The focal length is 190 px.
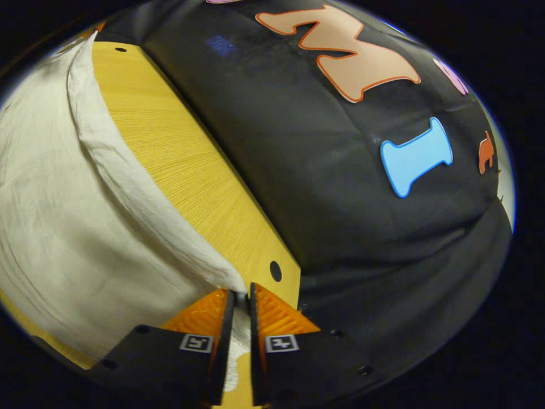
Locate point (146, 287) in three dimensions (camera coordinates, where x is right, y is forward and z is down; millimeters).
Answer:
(-99, 106, 77)

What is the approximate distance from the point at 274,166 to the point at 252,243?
20.7 centimetres

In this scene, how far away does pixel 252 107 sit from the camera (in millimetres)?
366

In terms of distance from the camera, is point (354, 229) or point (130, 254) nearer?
point (130, 254)

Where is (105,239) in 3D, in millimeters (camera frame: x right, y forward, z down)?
(-128, 95, 31)

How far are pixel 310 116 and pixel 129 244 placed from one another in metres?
0.40

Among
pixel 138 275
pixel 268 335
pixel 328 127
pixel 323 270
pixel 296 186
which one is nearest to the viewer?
pixel 268 335

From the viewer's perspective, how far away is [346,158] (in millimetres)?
381

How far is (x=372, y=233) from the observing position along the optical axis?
468 millimetres

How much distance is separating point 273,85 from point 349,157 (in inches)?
9.78

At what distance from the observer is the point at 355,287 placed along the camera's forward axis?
1.990 ft

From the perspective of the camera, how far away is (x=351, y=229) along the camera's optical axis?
1.523ft

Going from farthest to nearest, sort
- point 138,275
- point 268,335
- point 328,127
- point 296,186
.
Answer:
point 296,186 → point 328,127 → point 138,275 → point 268,335

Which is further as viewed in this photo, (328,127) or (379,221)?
(379,221)

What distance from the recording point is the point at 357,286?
606 mm

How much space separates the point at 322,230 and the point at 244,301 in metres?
0.41

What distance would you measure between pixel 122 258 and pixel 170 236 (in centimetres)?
5.4

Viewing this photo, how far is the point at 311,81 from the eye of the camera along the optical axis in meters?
0.30

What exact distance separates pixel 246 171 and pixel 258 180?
4.2 centimetres

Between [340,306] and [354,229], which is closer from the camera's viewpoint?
[354,229]

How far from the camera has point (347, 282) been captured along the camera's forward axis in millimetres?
577

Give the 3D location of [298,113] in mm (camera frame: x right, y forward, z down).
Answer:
(64, 353, -224)

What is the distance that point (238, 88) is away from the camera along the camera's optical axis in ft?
1.12
